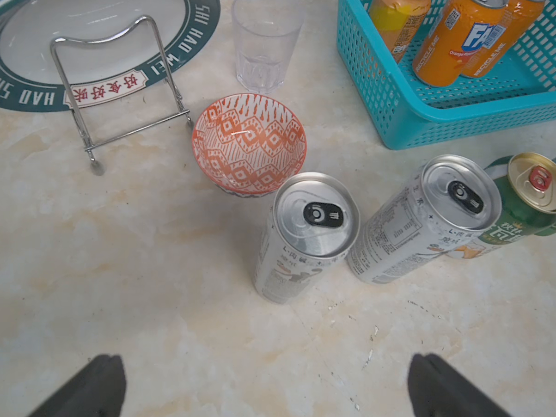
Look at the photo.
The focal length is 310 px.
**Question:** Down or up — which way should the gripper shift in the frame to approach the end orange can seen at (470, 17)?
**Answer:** up

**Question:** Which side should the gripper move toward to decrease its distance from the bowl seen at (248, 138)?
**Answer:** left

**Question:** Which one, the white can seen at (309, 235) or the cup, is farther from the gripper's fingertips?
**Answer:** the cup

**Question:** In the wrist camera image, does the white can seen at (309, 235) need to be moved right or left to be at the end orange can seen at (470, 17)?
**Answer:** right

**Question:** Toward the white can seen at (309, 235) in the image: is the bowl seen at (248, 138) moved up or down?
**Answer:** down

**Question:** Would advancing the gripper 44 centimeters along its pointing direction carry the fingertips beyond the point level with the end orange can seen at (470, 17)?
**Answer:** yes

